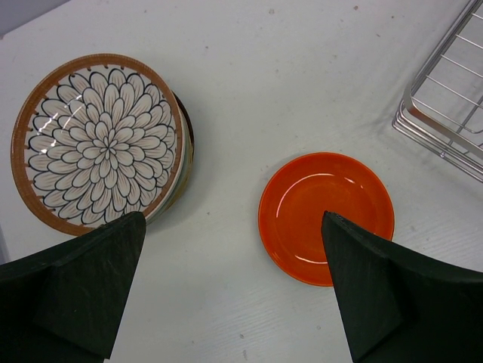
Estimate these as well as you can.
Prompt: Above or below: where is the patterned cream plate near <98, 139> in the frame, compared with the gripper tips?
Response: In the frame, the patterned cream plate near <98, 139> is above the gripper tips.

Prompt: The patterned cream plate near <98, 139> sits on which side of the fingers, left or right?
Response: left

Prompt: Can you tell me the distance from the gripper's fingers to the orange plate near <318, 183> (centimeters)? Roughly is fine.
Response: Approximately 22 centimetres.

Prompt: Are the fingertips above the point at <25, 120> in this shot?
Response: No.

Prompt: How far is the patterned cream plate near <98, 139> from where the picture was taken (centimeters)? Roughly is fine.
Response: Somewhere near 35 centimetres.

